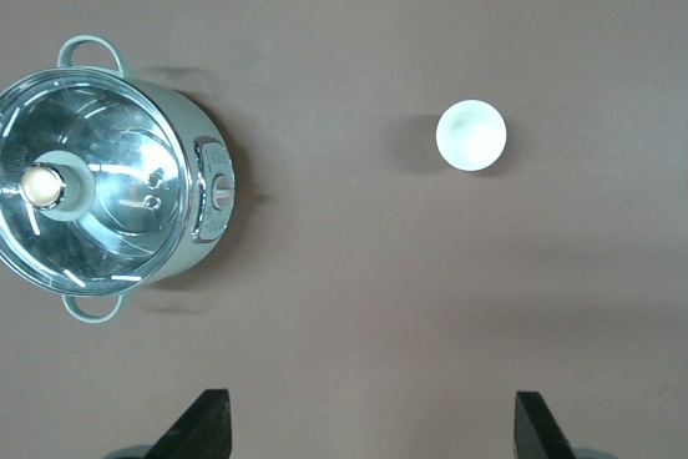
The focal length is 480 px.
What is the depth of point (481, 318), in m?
0.64
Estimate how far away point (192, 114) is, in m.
0.56
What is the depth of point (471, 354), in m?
0.65
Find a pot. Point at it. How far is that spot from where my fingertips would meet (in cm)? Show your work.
Where the fingertips would meet: pixel (372, 417), depth ≈ 16.4 cm
Pot: pixel (117, 180), depth ≈ 58.2 cm
Forward = object depth - fingertip depth = 58.2 - 16.4 = 41.8 cm
Right of the fingertips ≈ -33.6 cm
Down from the fingertips ≈ -12.9 cm
Straight-line distance = √(forward² + right² + down²) = √(41.8² + (-33.6)² + (-12.9)²) = 55.2 cm
